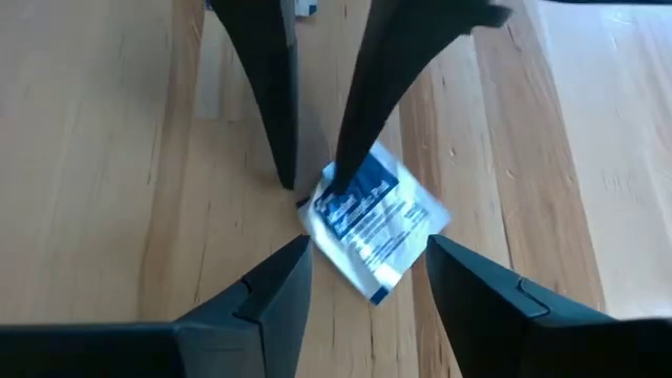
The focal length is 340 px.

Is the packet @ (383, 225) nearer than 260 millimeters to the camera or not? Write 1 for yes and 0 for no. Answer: 1
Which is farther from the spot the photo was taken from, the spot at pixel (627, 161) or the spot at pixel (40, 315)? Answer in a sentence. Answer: Between the spot at pixel (627, 161) and the spot at pixel (40, 315), the object deeper in the scene is the spot at pixel (627, 161).
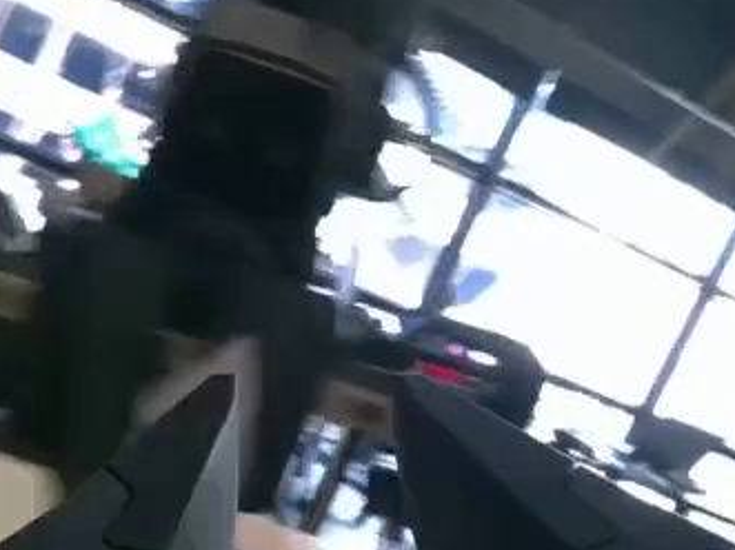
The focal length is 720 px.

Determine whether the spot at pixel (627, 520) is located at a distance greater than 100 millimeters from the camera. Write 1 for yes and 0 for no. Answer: 0
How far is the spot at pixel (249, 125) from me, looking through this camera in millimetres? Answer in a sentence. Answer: Measured from the camera, the spot at pixel (249, 125) is 185 millimeters away.
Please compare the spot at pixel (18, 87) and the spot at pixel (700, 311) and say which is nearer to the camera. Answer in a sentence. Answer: Between the spot at pixel (18, 87) and the spot at pixel (700, 311), the one that comes first in depth is the spot at pixel (18, 87).
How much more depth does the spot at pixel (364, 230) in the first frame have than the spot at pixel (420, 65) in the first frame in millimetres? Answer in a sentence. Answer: Relative to the spot at pixel (420, 65) in the first frame, the spot at pixel (364, 230) in the first frame is further back by 37 millimeters.
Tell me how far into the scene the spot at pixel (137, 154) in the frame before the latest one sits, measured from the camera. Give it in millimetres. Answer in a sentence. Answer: Relative to the camera, the spot at pixel (137, 154) in the frame before the latest one sits at a depth of 129 millimeters.
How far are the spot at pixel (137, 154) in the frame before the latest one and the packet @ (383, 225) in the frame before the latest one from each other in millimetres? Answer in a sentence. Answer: The spot at pixel (137, 154) in the frame before the latest one and the packet @ (383, 225) in the frame before the latest one are 99 millimeters apart.
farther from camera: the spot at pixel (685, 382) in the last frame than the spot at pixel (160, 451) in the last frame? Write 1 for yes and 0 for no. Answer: 1
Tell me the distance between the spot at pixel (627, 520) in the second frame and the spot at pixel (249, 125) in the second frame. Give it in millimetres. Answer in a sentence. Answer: Between the spot at pixel (627, 520) in the second frame and the spot at pixel (249, 125) in the second frame, the distance is 143 millimeters.
